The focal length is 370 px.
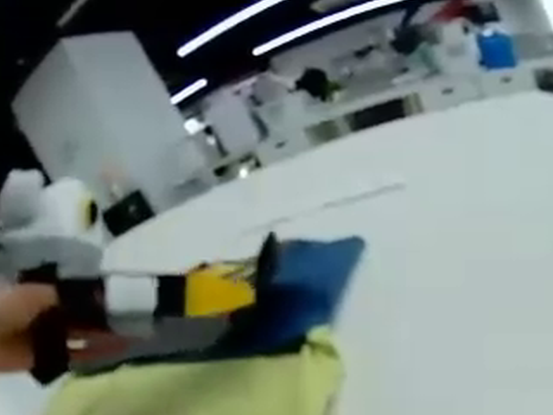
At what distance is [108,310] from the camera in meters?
0.20

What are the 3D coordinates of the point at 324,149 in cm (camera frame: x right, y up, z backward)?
(13.6, 17.3, -104.4)

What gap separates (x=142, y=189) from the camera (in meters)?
2.83

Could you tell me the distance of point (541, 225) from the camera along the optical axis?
243 millimetres

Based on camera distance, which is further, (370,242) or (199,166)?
(199,166)

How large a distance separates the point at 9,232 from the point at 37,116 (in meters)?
3.46

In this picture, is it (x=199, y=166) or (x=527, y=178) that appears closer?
(x=527, y=178)

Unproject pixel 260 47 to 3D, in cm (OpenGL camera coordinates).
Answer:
(-24.0, 292.2, -607.8)

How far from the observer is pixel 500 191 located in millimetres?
333

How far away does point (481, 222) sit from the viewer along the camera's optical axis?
0.29 m

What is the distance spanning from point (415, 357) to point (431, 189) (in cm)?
27.7

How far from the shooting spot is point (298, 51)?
253.54 inches

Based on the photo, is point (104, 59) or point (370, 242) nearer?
point (370, 242)

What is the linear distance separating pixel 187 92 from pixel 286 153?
12.653 ft

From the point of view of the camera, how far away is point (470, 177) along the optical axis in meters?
0.40

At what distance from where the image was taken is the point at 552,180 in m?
0.31

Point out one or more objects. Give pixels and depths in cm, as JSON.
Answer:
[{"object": "white bench", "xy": [548, 305], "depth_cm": 16.6}]
